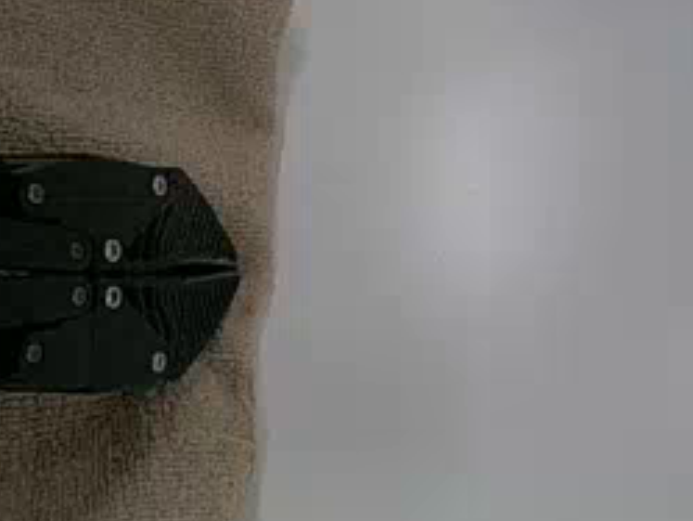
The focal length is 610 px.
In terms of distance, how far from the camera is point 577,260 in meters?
0.286

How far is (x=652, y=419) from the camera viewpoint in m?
0.274

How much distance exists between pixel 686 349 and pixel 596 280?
68mm

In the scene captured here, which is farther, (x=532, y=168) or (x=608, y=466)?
(x=532, y=168)

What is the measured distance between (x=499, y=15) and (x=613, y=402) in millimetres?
209

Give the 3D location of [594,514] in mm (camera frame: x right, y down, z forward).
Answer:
(104, 106, 240)

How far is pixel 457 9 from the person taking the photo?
0.304 m

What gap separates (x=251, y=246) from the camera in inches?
8.14

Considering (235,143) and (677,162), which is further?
(677,162)

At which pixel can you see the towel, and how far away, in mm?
[101,65], 187 mm

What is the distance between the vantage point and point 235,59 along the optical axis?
21.0cm

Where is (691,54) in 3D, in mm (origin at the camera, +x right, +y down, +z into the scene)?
(252, -151, 414)

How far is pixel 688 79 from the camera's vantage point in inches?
15.72

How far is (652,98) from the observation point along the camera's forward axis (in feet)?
1.206

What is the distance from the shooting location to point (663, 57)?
392 millimetres

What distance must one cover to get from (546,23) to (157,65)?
0.773 ft

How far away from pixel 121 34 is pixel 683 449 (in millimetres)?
294

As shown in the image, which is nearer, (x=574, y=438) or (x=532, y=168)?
(x=574, y=438)
